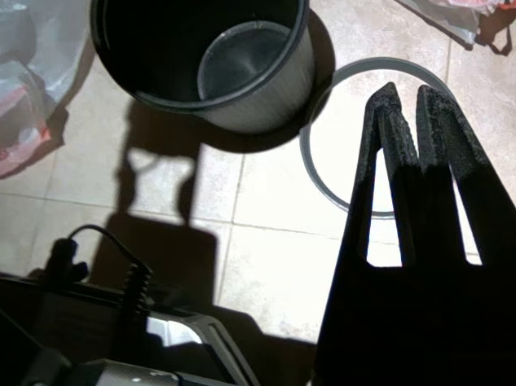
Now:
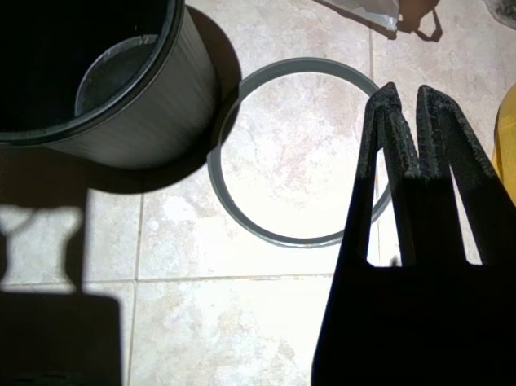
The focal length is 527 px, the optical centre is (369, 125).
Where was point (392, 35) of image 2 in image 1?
[469, 47]
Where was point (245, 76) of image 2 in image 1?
[339, 67]
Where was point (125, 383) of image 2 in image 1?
[215, 302]
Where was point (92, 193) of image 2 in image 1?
[204, 147]
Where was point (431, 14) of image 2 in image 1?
[506, 31]
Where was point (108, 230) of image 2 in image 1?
[214, 179]
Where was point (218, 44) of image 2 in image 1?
[320, 36]
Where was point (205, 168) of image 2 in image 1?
[296, 140]
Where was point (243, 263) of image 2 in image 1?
[318, 223]
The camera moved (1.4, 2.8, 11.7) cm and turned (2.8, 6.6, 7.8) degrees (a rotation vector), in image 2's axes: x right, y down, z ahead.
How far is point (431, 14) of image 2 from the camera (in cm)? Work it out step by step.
In image 1: (506, 31)
Lens distortion: small
With the camera's turn undone = (506, 31) rotated by (-2.8, -6.6, -7.8) degrees = (430, 46)
Parallax in y = 46 − 14 = 32 px
Pixels from centre = 46 − 125 = -79 px
Depth = (focal length × move down − pixels from centre × move ahead) ÷ parallax = (527 × 2.8 − (-79) × 11.7) ÷ 32 = (1475.6 − (-924.3)) ÷ 32 = 2399.9 ÷ 32 = 75.0 cm
